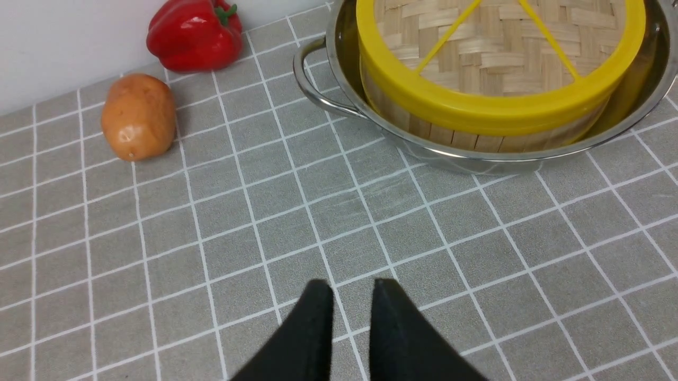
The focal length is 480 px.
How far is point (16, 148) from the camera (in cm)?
47.6
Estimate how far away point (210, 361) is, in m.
0.352
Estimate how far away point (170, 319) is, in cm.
37.1
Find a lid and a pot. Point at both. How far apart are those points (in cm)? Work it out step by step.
Lid: at (464, 54), depth: about 35.1 cm
Pot: at (646, 83), depth: about 36.2 cm
Offset across the image: about 14.1 cm
Depth offset = 36.2 - 35.1 = 1.1 cm
Straight-line distance = sqrt(offset across the image^2 + depth offset^2) = sqrt(14.1^2 + 1.1^2) = 14.1 cm
